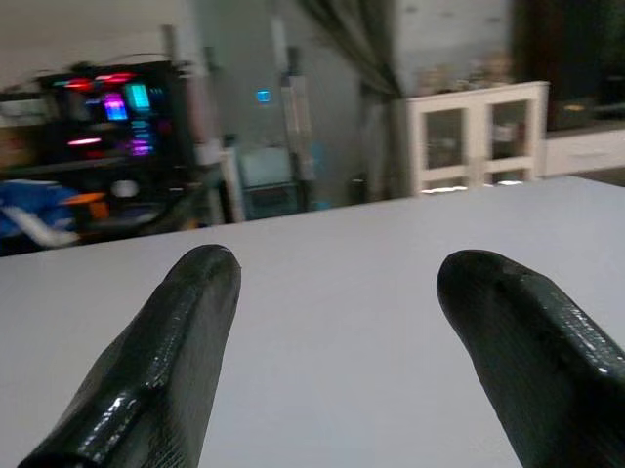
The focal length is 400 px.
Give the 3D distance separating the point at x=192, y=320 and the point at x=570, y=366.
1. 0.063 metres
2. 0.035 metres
1
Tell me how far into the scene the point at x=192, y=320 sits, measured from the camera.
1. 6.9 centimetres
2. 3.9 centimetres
1
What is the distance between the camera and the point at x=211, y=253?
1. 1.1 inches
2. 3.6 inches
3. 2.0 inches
2
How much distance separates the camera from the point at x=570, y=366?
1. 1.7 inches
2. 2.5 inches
2
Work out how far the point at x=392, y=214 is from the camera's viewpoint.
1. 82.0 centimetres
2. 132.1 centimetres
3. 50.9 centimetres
1
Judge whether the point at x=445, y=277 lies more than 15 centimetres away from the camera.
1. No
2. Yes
1
